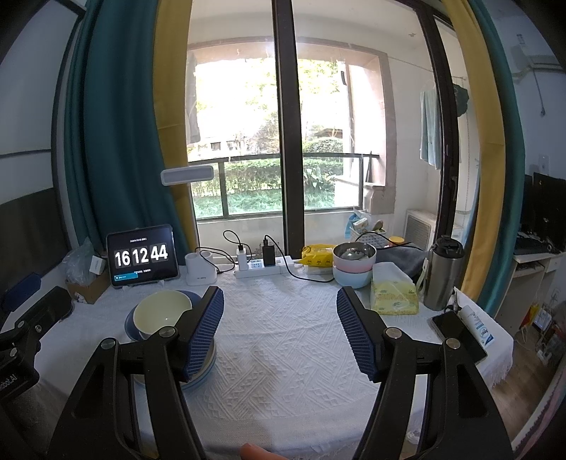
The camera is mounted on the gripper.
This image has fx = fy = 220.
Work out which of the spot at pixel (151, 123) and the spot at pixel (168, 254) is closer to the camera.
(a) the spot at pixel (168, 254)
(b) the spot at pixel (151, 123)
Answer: b
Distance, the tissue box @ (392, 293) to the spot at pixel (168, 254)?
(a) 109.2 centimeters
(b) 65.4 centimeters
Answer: b
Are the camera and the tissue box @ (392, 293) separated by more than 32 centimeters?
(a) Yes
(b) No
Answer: a
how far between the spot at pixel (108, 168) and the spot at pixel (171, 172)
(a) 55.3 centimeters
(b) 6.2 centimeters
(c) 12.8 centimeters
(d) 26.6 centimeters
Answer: d
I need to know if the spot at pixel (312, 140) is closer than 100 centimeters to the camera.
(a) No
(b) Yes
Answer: a
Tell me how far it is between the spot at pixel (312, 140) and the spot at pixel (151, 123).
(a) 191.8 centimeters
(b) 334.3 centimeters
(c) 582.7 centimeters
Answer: a
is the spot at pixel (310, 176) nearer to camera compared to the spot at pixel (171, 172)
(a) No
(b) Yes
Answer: a
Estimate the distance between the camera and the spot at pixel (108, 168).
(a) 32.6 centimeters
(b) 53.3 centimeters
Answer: b
